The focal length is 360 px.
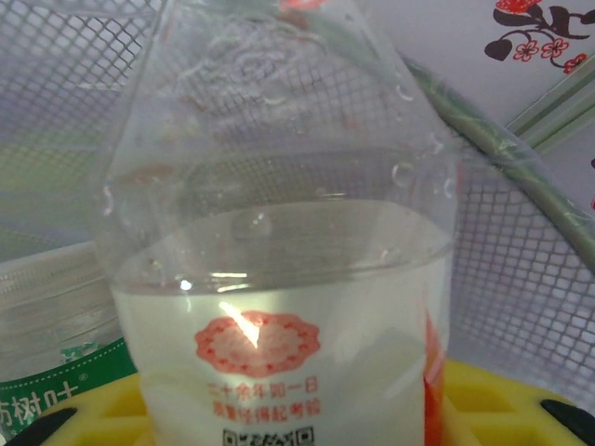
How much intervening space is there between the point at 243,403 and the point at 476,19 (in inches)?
13.33

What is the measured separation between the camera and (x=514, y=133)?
0.382 metres

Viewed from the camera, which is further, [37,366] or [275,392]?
[37,366]

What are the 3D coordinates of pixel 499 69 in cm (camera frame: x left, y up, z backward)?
(-18.2, 14.1, -32.6)

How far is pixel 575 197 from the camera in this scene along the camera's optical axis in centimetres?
33.4

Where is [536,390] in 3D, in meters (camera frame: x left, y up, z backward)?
(-0.043, -0.031, -0.065)

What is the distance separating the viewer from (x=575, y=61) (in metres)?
0.316

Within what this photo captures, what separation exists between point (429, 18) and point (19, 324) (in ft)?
1.075

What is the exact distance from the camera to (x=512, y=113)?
14.63 inches

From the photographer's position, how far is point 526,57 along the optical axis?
315 mm

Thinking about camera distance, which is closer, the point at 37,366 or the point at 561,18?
the point at 37,366

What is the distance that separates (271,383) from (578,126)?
0.409 m

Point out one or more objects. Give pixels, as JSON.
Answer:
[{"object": "green-labelled bottle", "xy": [56, 381]}, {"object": "clear plastic bottle", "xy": [279, 307]}]

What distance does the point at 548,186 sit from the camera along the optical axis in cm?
35.8

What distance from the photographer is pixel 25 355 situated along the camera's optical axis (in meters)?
0.116

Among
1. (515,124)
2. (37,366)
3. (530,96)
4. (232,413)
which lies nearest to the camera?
(232,413)

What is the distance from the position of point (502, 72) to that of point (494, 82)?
1.1cm

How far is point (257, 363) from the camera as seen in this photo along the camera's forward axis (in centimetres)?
5.2
